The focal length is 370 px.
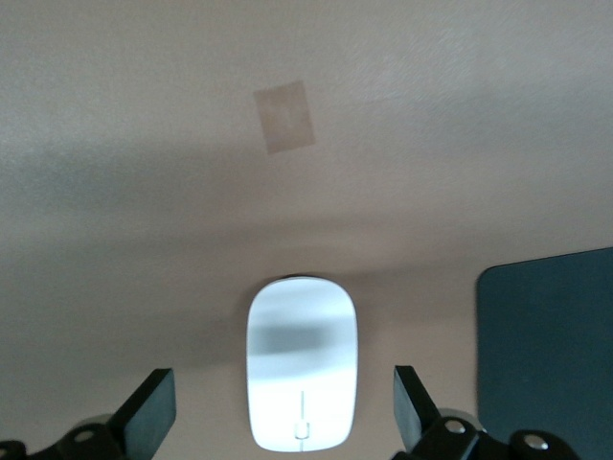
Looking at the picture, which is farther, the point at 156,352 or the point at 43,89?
the point at 156,352

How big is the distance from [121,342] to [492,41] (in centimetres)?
24.9

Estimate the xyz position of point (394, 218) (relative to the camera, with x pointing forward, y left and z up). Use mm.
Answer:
(198, -45, 8)

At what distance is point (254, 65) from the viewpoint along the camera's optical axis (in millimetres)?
173

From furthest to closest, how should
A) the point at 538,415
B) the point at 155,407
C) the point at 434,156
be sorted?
the point at 538,415 → the point at 434,156 → the point at 155,407

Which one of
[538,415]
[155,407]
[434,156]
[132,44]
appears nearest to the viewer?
[155,407]

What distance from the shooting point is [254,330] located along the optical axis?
0.646ft

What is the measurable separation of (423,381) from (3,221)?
24.7 cm

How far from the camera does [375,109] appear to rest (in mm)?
182

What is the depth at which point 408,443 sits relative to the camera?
0.408ft

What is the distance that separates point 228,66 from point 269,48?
0.021 m

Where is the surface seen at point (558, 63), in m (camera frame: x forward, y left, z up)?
(0.183, -0.124, 0.085)

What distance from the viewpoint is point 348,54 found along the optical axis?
17.5 cm

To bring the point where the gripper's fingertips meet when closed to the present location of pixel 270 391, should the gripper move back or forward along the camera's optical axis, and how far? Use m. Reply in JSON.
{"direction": "forward", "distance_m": 0.039}

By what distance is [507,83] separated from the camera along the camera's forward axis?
0.183m

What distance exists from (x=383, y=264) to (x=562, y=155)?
0.111 meters

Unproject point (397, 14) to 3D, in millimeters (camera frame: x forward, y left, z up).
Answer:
(172, -41, 102)

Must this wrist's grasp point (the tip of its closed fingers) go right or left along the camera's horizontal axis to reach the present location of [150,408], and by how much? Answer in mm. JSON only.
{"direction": "left", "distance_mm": 45}

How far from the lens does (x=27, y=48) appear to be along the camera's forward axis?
0.539ft

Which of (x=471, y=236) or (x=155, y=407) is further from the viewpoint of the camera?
(x=471, y=236)

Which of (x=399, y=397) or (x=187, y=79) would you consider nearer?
(x=399, y=397)

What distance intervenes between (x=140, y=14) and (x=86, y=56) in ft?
0.101

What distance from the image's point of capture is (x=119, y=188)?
18.3 cm

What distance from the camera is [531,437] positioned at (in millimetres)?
97

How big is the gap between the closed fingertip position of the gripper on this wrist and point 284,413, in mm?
59

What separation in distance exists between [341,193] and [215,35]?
9.5 centimetres

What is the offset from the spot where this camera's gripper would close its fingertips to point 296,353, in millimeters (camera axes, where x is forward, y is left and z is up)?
(35, -3, -2)
